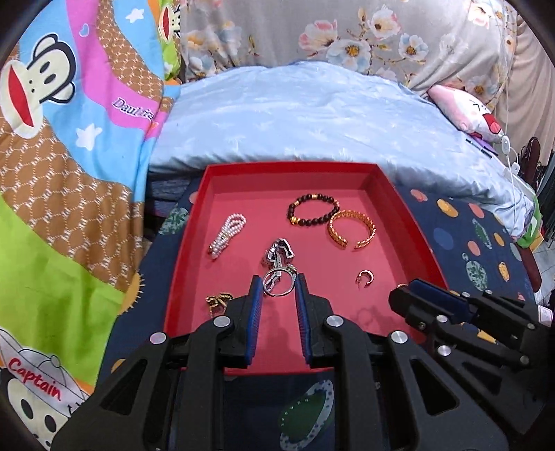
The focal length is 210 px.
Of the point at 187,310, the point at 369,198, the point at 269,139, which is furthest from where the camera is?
the point at 269,139

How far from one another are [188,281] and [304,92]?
624 mm

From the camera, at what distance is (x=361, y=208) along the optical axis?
28.0 centimetres

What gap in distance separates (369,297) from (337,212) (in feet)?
0.37

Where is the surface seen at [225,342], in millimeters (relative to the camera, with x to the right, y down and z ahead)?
(-20, 44, 70)

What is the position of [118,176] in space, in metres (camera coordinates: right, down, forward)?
(-0.245, -0.076, 0.254)

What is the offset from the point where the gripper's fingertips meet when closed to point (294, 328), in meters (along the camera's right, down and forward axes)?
(0.016, 0.057, 0.045)

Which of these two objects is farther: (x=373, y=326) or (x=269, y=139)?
(x=269, y=139)

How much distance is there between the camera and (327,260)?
8.84 inches

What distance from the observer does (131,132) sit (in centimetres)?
30.4

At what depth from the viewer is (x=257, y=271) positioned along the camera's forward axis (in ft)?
0.70

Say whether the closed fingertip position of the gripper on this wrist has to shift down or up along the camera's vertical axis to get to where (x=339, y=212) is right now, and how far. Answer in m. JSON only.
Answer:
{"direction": "up", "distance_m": 0.052}

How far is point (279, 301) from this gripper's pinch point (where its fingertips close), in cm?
7.3

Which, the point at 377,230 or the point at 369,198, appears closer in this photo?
the point at 377,230

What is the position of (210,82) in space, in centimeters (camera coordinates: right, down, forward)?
(-24.8, -53.1, 63.4)

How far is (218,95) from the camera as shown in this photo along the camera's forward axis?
519 millimetres

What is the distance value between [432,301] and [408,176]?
10.61 inches

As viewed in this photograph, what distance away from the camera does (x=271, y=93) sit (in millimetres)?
539

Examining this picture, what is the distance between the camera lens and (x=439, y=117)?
65.4cm

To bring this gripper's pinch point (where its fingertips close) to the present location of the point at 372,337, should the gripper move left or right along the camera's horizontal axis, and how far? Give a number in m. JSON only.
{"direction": "right", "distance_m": 0.038}

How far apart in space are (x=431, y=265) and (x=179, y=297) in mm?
234

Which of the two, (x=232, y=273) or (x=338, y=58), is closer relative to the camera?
(x=232, y=273)

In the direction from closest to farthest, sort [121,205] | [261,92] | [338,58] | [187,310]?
[187,310] → [121,205] → [261,92] → [338,58]

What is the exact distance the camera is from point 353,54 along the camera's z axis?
0.72 meters

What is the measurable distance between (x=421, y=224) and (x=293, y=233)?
0.19 m

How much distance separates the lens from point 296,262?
22.3 centimetres

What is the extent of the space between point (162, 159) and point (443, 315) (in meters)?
0.39
